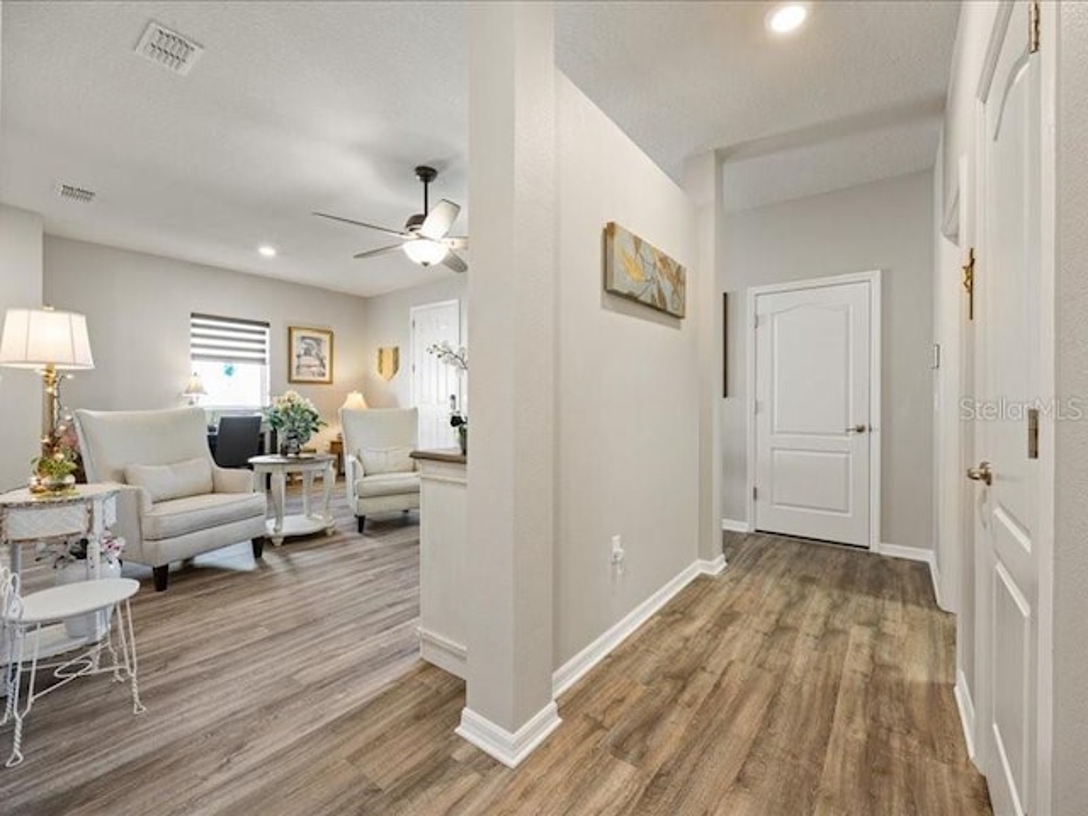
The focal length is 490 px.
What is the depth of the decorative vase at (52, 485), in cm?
217.9
